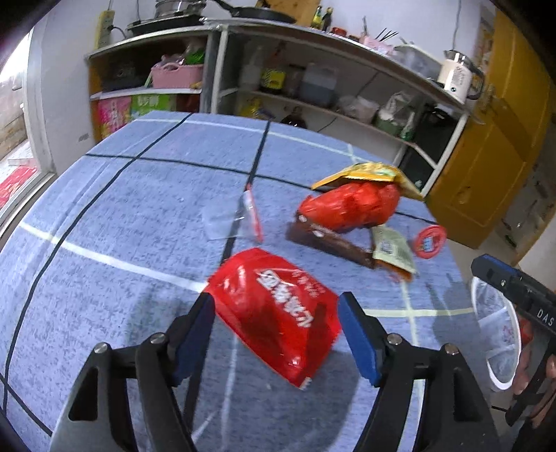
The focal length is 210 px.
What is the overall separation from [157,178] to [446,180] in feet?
3.99

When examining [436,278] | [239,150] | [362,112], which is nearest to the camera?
[436,278]

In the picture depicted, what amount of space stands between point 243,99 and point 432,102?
3.645 feet

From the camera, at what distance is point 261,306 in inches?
4.99

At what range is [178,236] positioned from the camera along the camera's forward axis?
0.533 feet

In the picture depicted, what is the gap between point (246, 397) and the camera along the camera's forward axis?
96mm

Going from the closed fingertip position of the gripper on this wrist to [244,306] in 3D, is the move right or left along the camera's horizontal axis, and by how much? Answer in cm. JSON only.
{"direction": "left", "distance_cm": 1.9}

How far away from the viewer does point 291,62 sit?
2.569 feet

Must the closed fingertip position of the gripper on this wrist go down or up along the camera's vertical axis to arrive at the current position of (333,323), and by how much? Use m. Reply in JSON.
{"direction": "down", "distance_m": 0.024}

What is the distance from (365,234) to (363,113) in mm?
944

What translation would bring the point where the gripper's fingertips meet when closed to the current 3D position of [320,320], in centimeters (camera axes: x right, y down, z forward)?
(3.1, 2.0, 0.2)

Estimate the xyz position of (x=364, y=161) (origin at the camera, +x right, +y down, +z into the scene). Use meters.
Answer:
(0.172, -0.149, 0.368)

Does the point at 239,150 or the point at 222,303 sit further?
the point at 239,150

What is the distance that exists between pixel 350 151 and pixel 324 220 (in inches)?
10.55

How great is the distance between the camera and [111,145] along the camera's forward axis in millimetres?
241

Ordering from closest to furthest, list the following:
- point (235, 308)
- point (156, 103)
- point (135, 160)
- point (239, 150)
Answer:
point (235, 308) < point (135, 160) < point (239, 150) < point (156, 103)

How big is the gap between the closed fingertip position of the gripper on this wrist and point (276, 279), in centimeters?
1.1

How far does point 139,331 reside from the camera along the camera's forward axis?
0.10 metres

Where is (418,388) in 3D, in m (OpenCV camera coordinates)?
(0.114, 0.119, 0.108)

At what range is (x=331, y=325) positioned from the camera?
0.13m

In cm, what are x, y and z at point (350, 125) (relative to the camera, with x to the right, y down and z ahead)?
(43.5, -65.4, 106.0)

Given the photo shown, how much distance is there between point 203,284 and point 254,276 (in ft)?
0.12

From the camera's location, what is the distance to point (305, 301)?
13.4 centimetres

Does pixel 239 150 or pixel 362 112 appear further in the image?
pixel 362 112

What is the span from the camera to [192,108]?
798 millimetres

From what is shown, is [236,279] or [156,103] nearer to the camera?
[236,279]

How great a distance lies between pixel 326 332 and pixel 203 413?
9.4 centimetres
